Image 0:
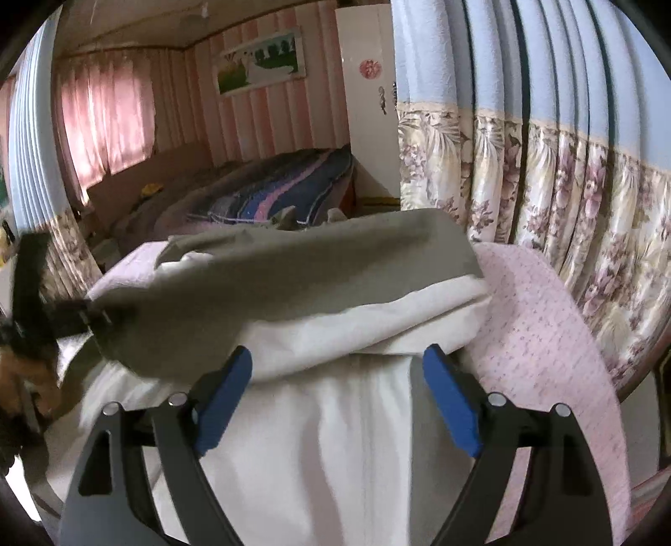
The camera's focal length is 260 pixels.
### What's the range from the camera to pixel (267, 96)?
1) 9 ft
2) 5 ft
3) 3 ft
1

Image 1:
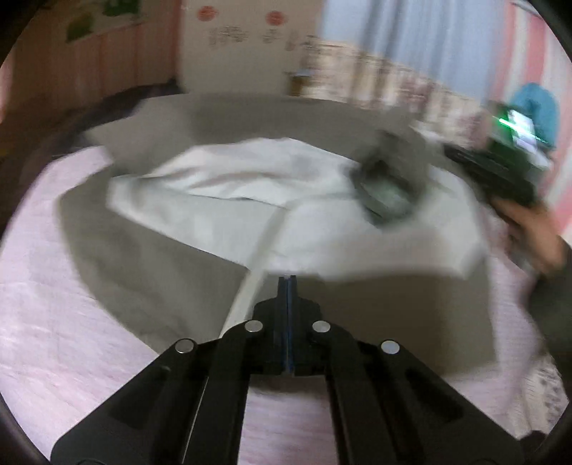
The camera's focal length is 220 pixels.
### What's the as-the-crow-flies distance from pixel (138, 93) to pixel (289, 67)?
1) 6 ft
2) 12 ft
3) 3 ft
1

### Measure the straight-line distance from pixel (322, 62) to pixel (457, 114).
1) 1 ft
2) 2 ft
2

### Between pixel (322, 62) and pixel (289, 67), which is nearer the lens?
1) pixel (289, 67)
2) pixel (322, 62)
2

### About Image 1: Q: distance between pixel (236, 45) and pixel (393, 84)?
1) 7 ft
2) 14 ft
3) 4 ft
1

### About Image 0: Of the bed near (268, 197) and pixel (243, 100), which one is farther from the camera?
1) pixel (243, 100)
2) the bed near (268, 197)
1

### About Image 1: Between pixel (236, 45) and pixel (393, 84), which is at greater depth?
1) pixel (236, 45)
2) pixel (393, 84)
1

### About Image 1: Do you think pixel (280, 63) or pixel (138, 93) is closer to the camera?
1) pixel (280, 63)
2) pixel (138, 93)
2

